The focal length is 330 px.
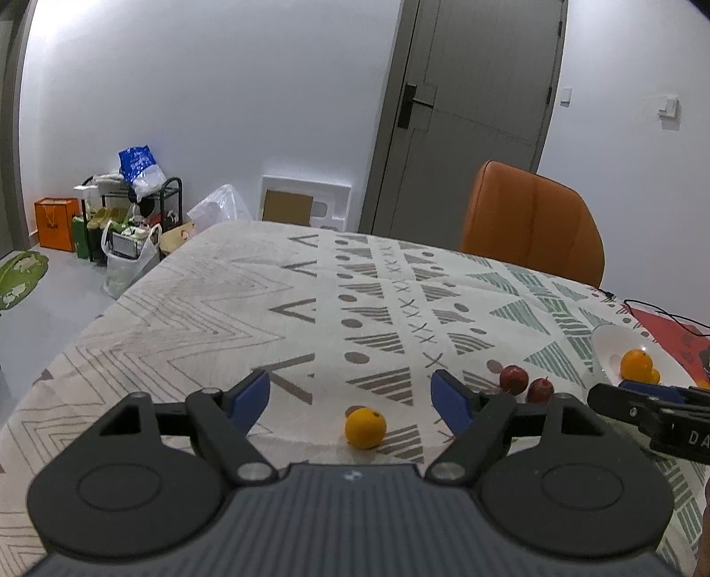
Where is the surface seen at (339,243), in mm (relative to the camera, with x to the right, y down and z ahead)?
(-18, -73, 448)

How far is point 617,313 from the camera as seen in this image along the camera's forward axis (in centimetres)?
41.9

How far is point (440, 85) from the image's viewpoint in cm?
133.6

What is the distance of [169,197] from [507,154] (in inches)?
72.32

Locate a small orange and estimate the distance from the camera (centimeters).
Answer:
(365, 428), 18.2 centimeters

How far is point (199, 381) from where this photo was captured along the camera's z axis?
0.657 feet

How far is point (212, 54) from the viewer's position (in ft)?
4.030

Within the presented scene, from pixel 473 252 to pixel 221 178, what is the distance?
4.651 feet

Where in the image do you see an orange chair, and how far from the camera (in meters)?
[533, 222], 0.743 meters

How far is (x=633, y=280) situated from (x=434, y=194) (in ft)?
3.495

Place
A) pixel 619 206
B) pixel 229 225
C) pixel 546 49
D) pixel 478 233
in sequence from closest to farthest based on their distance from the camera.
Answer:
pixel 229 225
pixel 478 233
pixel 619 206
pixel 546 49

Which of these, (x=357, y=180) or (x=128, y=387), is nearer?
(x=128, y=387)

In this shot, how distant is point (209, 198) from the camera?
1.427m

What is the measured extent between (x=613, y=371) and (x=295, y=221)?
154.6cm

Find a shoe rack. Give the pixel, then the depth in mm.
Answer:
(133, 208), 1448 mm

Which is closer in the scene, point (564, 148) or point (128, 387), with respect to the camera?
point (128, 387)

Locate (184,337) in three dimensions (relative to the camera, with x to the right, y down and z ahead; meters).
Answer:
(-0.131, 0.032, 0.233)

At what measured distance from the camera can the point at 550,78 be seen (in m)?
1.252

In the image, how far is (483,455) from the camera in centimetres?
6.4

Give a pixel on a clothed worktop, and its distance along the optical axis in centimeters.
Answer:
(222, 302), 28.4 centimeters

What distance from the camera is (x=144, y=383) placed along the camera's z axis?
186 mm
